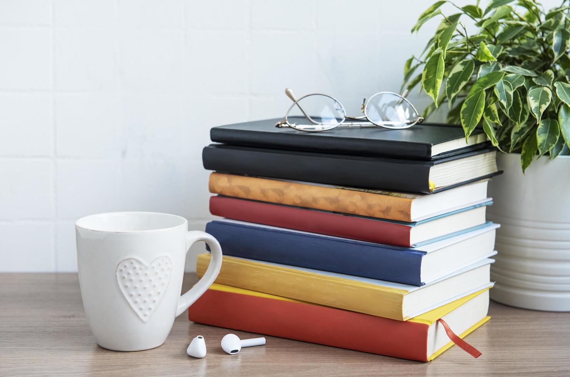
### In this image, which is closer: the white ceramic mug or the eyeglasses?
The white ceramic mug

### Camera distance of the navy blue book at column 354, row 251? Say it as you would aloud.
Sixty-six centimetres

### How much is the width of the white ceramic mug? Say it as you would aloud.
Eleven centimetres

